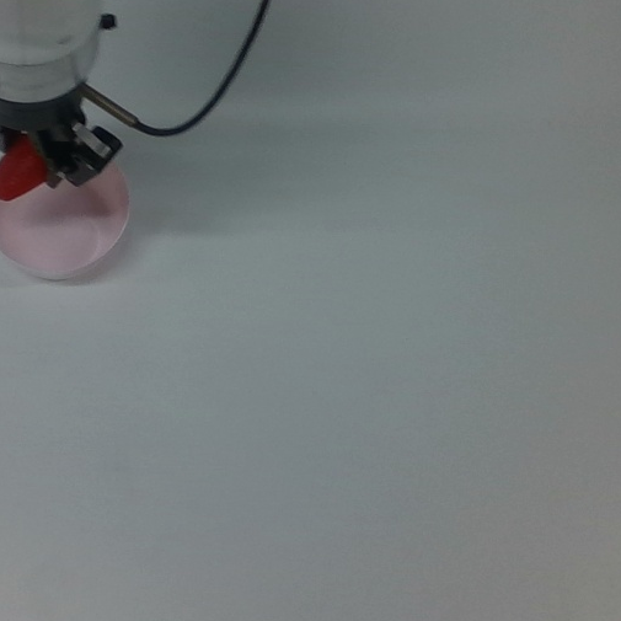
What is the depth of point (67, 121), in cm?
70.6
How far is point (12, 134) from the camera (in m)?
0.821
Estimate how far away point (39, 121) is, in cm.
68.7
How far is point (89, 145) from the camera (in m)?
0.730
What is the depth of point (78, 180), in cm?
77.0
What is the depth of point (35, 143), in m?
0.749
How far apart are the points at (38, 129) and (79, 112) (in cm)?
3.3
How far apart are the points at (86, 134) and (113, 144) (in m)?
0.019
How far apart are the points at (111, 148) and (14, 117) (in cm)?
7.9
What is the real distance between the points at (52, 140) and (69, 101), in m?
0.064
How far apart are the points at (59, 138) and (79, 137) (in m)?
0.014
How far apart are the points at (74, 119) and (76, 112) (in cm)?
0.6
